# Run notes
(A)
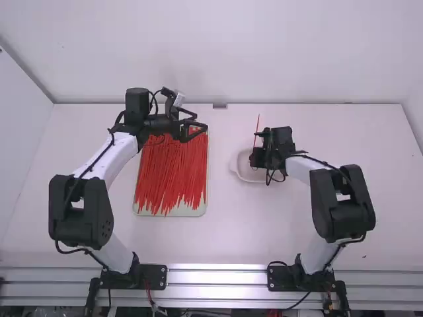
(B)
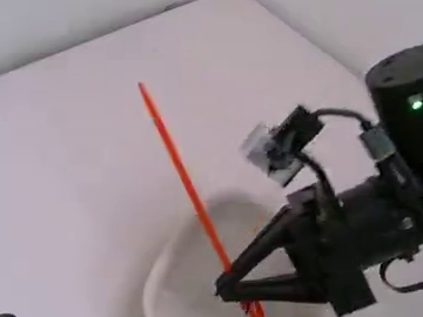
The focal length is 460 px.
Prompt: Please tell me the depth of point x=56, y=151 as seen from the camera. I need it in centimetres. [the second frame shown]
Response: 44.9 centimetres

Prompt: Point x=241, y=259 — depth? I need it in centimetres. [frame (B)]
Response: 33.1 centimetres

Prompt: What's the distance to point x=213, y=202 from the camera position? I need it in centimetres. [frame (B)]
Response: 44.7 centimetres

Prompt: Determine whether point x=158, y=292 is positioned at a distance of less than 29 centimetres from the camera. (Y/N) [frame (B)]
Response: N

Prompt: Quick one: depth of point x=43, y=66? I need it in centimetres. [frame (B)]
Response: 52.6 centimetres

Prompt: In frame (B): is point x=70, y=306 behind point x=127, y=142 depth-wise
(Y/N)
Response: N

